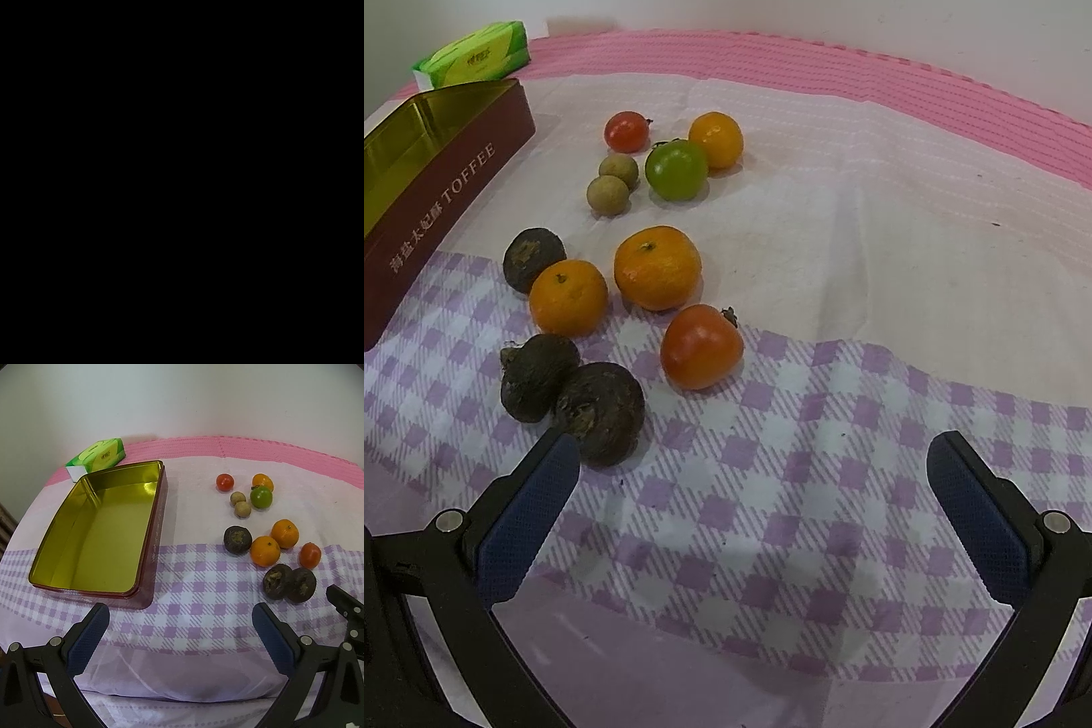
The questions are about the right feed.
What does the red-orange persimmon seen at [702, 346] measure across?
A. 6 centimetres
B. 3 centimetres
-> B
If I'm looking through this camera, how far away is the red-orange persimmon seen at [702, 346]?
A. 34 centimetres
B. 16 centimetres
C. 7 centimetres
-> B
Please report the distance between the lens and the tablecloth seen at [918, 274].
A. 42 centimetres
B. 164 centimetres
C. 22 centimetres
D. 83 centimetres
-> C
